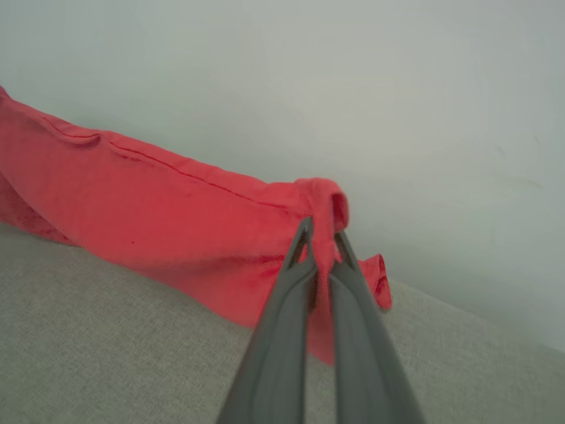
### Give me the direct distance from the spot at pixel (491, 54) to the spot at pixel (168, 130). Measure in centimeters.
Roughly 52.1 cm

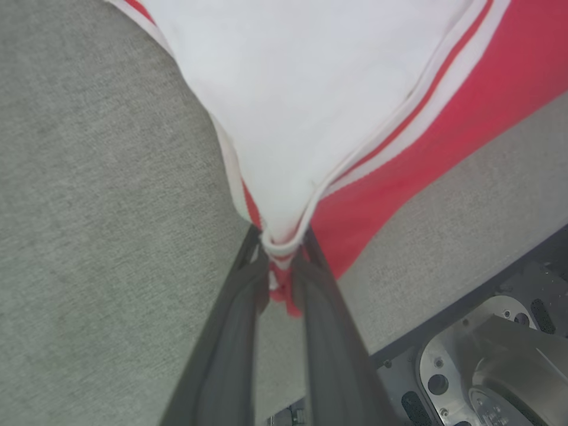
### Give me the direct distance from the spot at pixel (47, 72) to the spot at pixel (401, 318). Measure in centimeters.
Roughly 22.1 cm

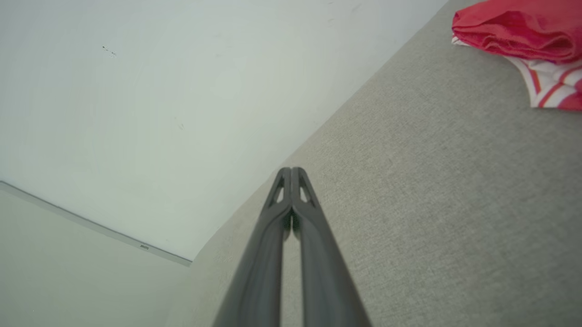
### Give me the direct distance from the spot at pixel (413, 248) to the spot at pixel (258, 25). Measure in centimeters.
Roughly 56.7 cm

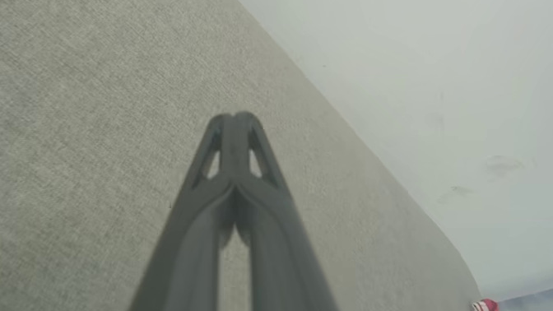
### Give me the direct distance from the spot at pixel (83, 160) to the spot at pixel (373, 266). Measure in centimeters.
Roughly 27.7 cm

